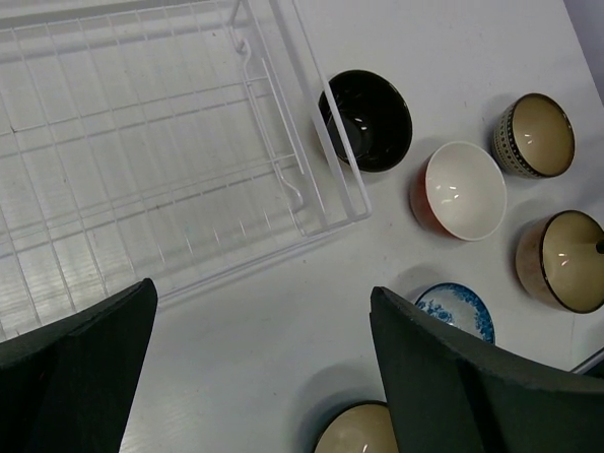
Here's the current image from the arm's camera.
Would the dish rack near (131, 147) be on the left or right hand side of a person looking over the camera's shoulder?
Answer: left
Does hugging the right side of the frame give more or less clearance from the dish rack near (131, 147) than hugging the left side?
Answer: more
